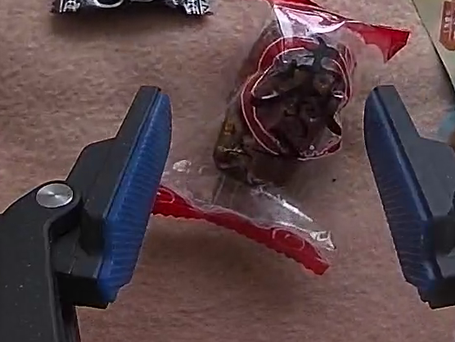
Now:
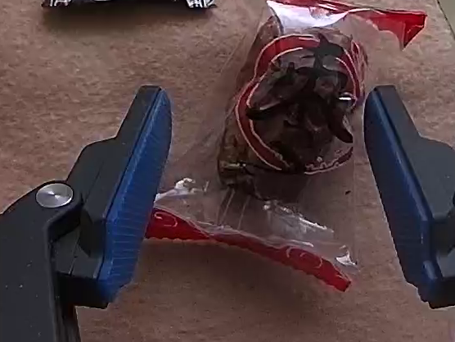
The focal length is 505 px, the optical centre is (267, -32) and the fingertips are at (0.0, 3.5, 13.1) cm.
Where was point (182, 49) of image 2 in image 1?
[181, 52]
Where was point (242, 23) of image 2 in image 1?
[235, 29]
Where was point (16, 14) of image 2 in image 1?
[28, 19]
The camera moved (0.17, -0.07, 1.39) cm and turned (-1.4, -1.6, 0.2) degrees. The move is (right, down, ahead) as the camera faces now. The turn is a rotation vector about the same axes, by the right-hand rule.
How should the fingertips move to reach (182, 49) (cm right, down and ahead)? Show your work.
In image 1: (181, 52)
Lens distortion: small
With the camera's turn undone = (181, 52) rotated by (1.4, 1.6, -0.2) degrees = (196, 39)
Parallax in x = 196 - 182 = 14 px
Pixels from centre = 196 - 267 = -71 px
Depth = (focal length · move right - pixels from centre · move ahead) / parallax = (505 · 0.17 - (-71) · 1.39) / 14 = (85.85 - (-98.69)) / 14 = 184.54 / 14 = 13.2 cm
Right of the camera = (x - centre x) · depth / focal length = (182 - 267) · 13.2 / 505 = -2.2 cm
Down from the camera = (y - centre y) · depth / focal length = (49 - (-32)) · 13.2 / 505 = 2.1 cm
Offset = (right, down, depth) - fingertips = (-2.2, 2.1, 13.2) - (0.0, 3.5, 13.1) = (-2.2, -1.4, 0.1) cm
Between the fingers? maybe
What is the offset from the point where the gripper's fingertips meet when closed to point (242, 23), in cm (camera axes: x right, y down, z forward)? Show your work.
In image 1: (235, 29)
Lens distortion: small
With the camera's turn undone = (235, 29) rotated by (1.4, 1.6, -0.2) degrees = (249, 17)
Parallax in x = 249 - 242 = 7 px, too small to triangulate
Depth by eye ≈ 14.9 cm
Right of the camera = (x - centre x) · depth / focal length = (242 - 267) · 14.9 / 505 = -0.7 cm
Down from the camera = (y - centre y) · depth / focal length = (23 - (-32)) · 14.9 / 505 = 1.6 cm
Offset = (right, down, depth) - fingertips = (-0.7, 1.6, 14.9) - (0.0, 3.5, 13.1) = (-0.7, -1.9, 1.8) cm
Between the fingers? no
